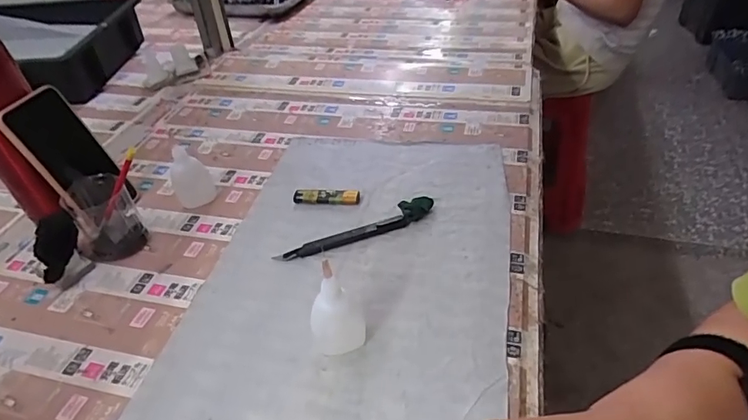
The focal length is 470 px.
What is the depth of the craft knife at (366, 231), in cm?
52.7
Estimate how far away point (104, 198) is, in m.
0.484
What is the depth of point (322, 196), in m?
0.569
